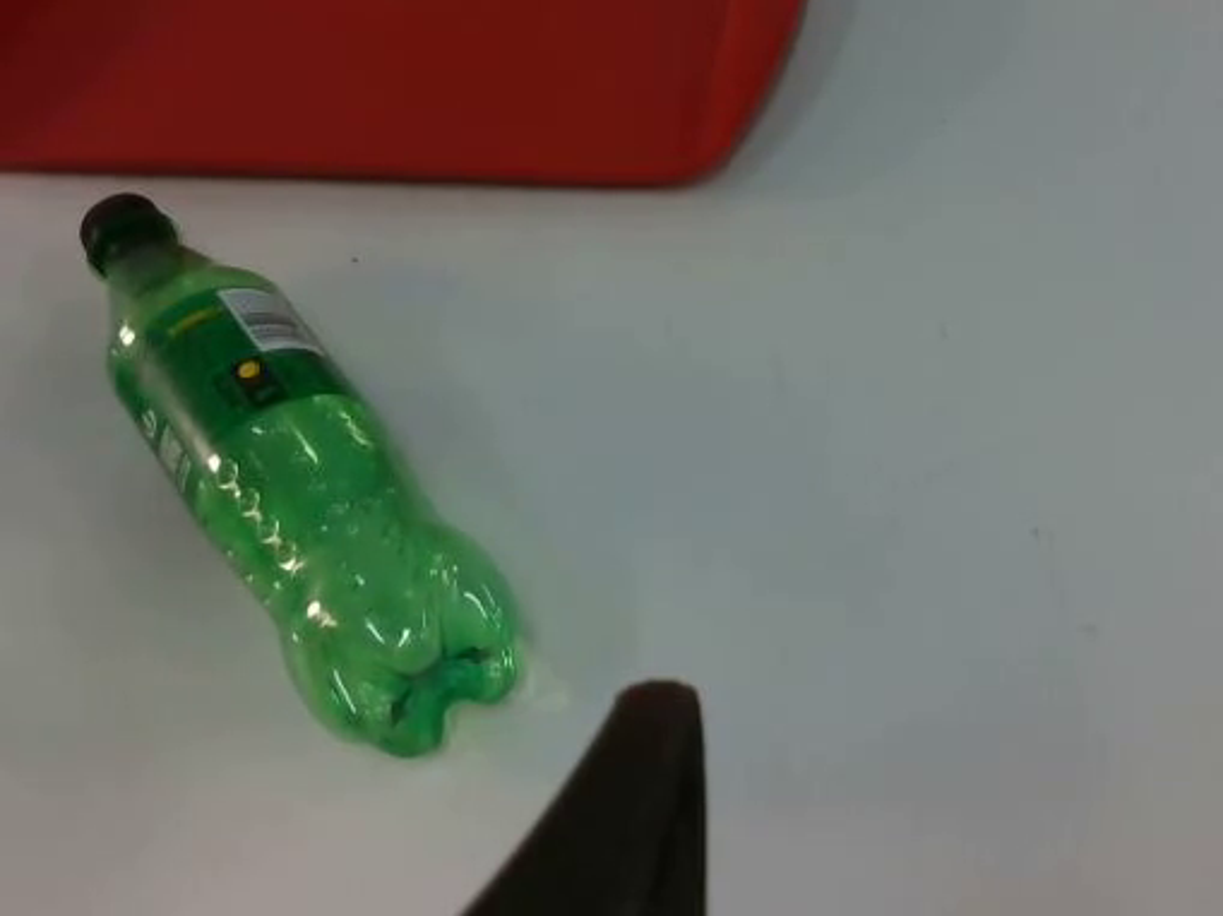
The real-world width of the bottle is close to 5.8 cm.
